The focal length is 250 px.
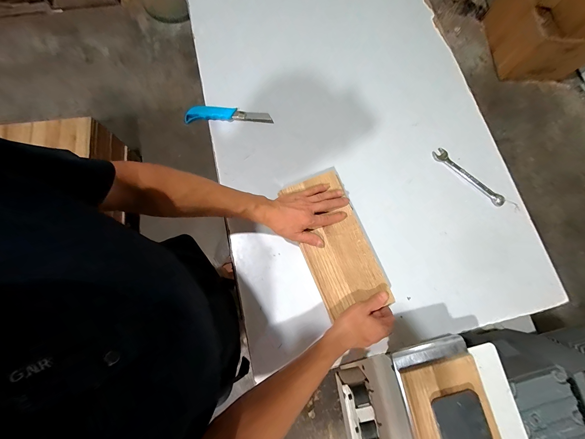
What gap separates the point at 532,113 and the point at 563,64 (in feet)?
1.021

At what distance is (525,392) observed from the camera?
1.465 ft

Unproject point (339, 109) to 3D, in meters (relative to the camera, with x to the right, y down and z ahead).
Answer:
(0.120, -0.278, 0.626)

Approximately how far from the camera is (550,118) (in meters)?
1.673

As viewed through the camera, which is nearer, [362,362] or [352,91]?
[352,91]

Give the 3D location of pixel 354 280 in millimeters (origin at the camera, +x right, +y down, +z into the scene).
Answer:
(124, 123, 494)

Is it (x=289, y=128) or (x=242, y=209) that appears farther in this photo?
(x=289, y=128)

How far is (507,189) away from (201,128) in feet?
4.936

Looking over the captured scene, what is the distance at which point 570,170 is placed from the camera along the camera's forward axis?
1.648m

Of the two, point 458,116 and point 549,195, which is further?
point 549,195

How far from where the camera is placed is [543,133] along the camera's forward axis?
5.433 feet

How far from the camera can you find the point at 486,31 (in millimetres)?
1787

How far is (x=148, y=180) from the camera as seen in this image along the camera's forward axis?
1.209 ft

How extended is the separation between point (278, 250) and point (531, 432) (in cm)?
55.8

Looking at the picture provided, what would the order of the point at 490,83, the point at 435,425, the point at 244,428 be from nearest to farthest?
the point at 244,428 < the point at 435,425 < the point at 490,83

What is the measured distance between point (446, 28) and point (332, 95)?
2059mm

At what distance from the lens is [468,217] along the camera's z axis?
1.933 ft

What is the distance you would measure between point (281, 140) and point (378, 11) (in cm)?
49.2

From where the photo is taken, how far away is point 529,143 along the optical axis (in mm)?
1592

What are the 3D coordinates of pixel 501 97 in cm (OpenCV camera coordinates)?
(150.2, -87.6, 177.6)

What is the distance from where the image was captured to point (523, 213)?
58.0 cm

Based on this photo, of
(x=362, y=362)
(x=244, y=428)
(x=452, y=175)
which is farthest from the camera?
(x=362, y=362)

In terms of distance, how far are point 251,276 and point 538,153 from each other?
79.16 inches
